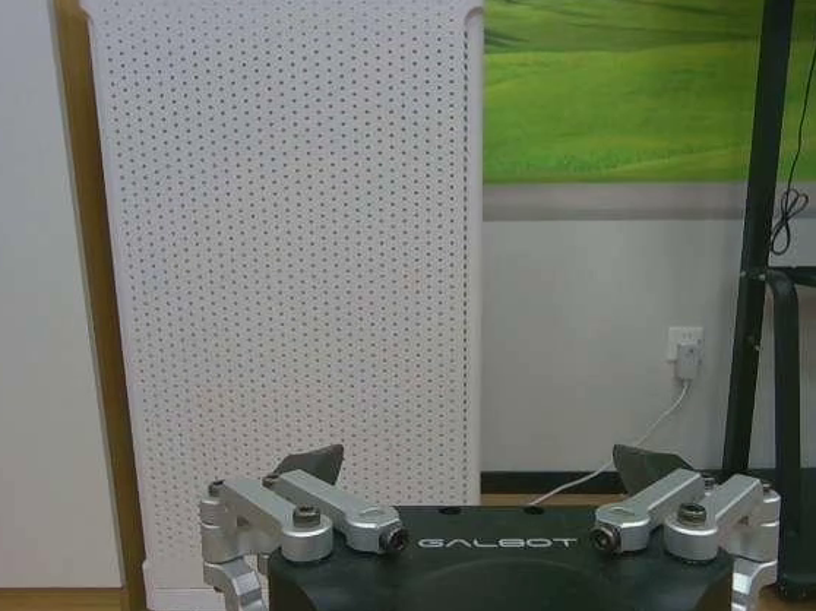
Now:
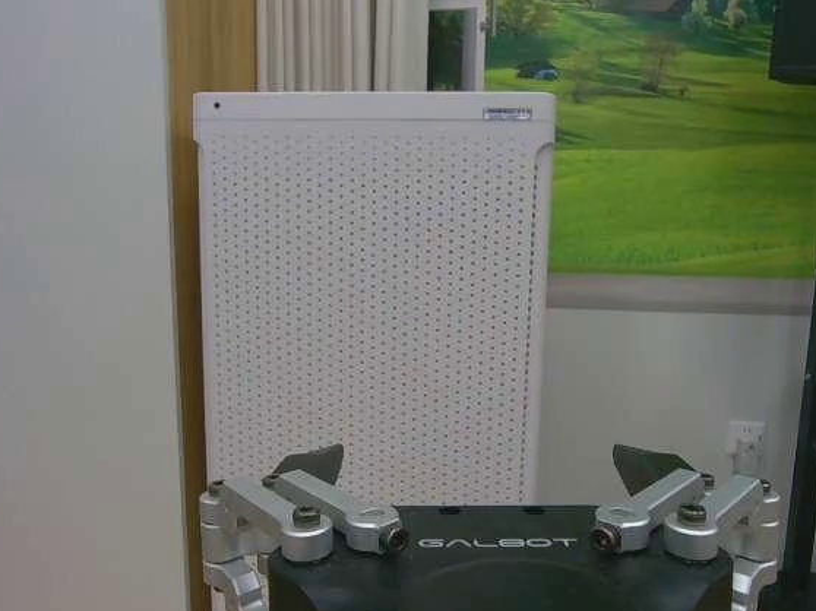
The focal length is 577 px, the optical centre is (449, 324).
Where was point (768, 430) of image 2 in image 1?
[706, 333]
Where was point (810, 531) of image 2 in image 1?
[747, 425]
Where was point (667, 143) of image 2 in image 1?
[601, 45]
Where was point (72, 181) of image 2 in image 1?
out of view
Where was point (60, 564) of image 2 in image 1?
out of view
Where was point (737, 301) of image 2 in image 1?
[673, 207]
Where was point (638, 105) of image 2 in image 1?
[570, 5]
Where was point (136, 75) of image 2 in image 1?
out of view
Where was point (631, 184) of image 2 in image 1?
[565, 89]
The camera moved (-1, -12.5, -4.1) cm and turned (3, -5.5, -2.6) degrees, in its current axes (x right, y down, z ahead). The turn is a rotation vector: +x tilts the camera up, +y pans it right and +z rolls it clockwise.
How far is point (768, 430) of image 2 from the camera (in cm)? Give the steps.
In image 1: (706, 333)
Lens distortion: small
Corrected for the turn = (706, 333) rotated by (-3, 5.5, 2.6) degrees = (775, 378)
Parallax in y = 378 - 430 = -52 px
Pixels from centre = 378 - 324 = 54 px
Depth = (focal length * move down - pixels from centre * move ahead) / parallax = (577 * (-12.5) - 54 * (-4.1)) / (-52) = (-7212.5 - (-221.4)) / (-52) = -6991.1 / (-52) = 134.4 cm
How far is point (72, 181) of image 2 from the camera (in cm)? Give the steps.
In image 1: out of view, so can't triangulate
Estimated depth ≈ 94.3 cm
